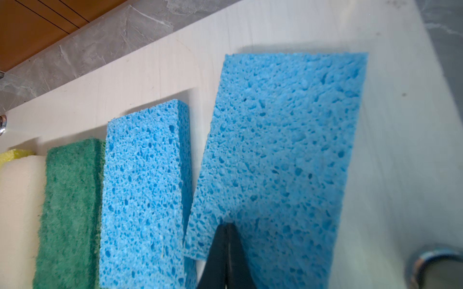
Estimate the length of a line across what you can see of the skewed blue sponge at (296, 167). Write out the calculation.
True size: about 8.0 cm
Edges: (204, 151), (346, 177)
Apparent size = sqrt((346 - 204)^2 + (177 - 151)^2) = 144 px
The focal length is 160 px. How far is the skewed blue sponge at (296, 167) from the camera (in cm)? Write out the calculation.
Depth = focal length * true size / apparent size = 160 * 8.0 / 144 = 8.9 cm
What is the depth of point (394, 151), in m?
0.083
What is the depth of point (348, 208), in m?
0.087
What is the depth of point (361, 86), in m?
0.087
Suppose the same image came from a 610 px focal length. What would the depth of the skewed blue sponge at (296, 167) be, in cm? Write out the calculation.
Depth = focal length * true size / apparent size = 610 * 8.0 / 144 = 33.9 cm
